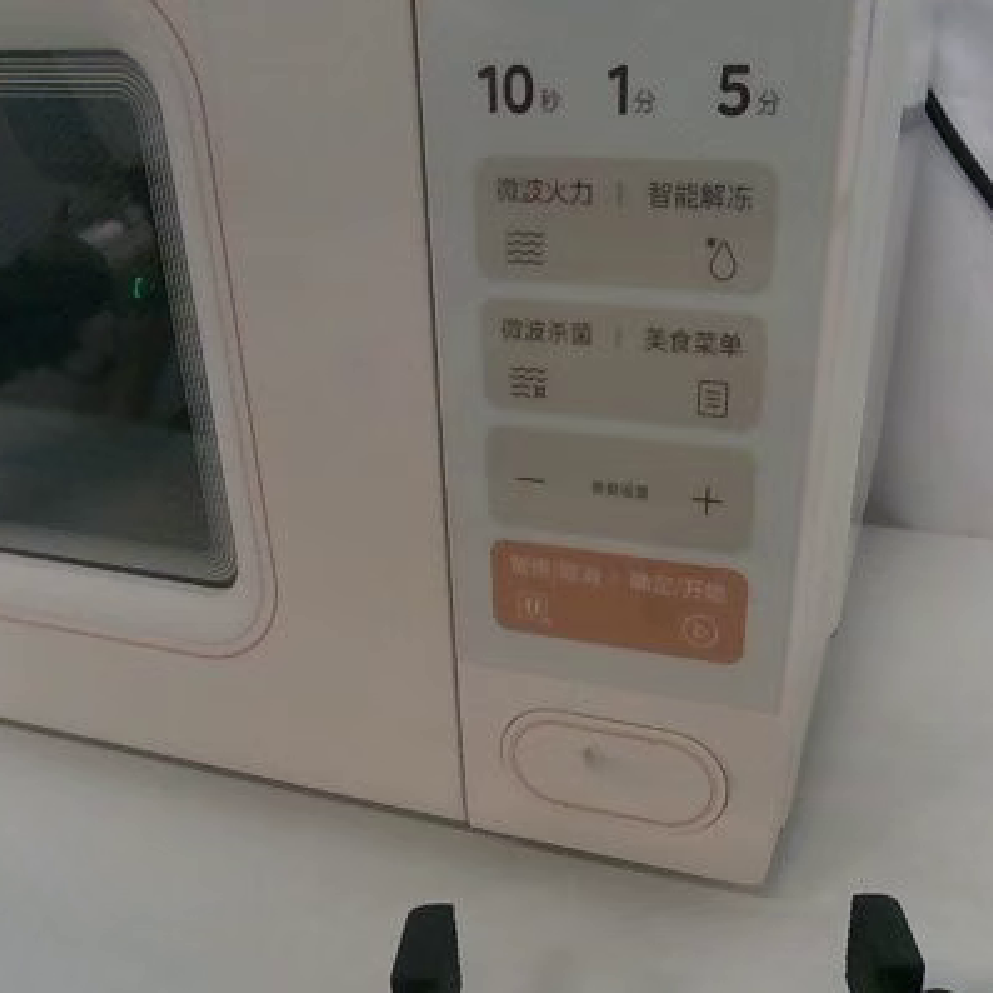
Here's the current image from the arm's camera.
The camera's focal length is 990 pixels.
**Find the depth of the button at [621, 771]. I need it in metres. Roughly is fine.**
0.24 m

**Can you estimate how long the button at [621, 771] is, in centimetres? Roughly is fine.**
6 cm

